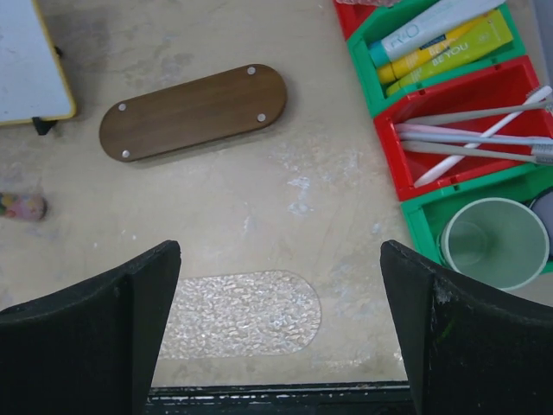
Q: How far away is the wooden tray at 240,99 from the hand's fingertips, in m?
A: 0.403
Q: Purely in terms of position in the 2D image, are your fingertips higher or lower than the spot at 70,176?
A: lower
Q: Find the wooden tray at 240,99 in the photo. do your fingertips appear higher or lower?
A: lower
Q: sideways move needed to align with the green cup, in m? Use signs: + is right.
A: 0.259
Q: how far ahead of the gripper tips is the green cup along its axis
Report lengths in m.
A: 0.145
